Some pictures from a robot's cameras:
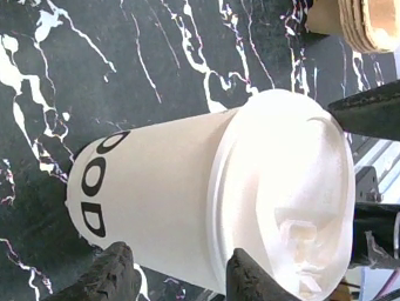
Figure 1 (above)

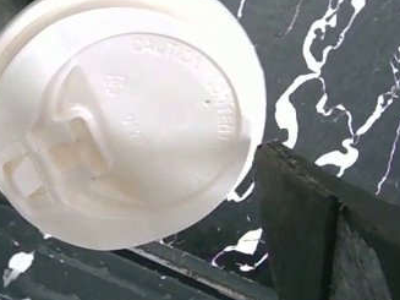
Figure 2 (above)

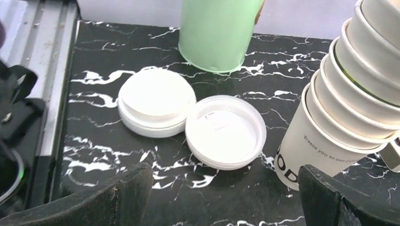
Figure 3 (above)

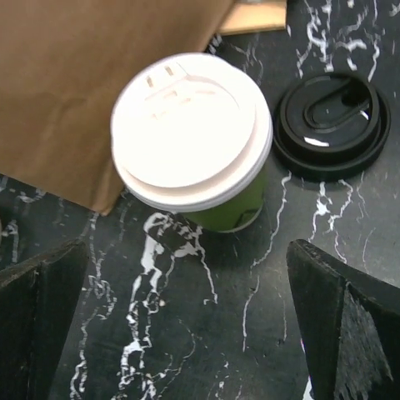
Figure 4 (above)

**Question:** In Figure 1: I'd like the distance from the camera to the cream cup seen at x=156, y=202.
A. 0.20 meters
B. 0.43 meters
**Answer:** A

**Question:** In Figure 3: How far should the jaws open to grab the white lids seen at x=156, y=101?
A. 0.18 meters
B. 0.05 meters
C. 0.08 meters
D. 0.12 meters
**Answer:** C

